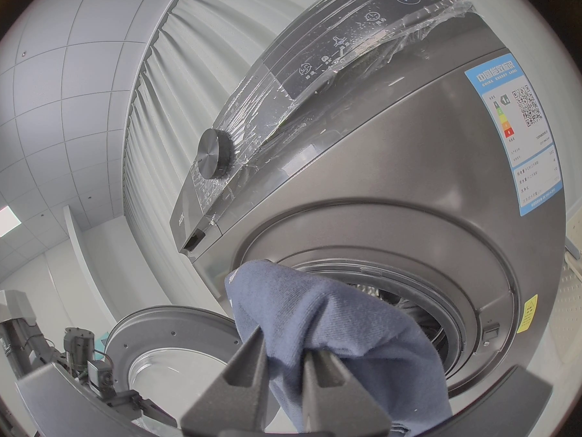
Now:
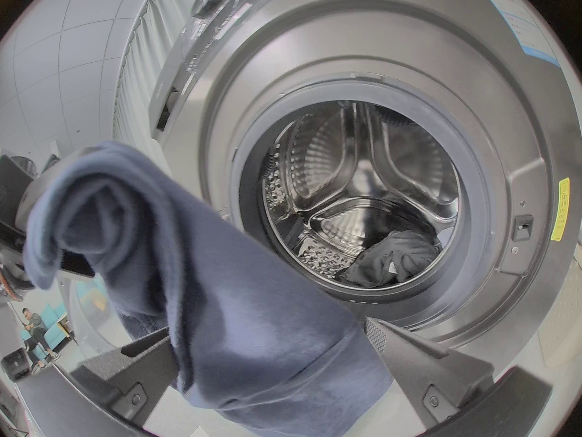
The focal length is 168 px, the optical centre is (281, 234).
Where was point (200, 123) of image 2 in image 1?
[232, 264]
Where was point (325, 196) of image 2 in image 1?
hidden
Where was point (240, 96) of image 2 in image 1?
[266, 254]
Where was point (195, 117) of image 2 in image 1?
[226, 258]
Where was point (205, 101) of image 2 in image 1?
[234, 252]
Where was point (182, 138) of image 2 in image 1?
[214, 266]
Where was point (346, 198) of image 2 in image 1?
hidden
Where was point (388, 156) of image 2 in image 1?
hidden
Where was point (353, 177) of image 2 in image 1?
hidden
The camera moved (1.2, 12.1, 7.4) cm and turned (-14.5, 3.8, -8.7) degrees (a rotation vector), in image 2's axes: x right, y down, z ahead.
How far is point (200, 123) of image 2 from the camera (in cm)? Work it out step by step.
Same point in image 1: (232, 264)
Lens distortion: too large to triangulate
Depth by eye ≈ 19.2 cm
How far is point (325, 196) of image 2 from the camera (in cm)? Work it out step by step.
Same point in image 1: hidden, so can't triangulate
Depth by eye ≈ 47.3 cm
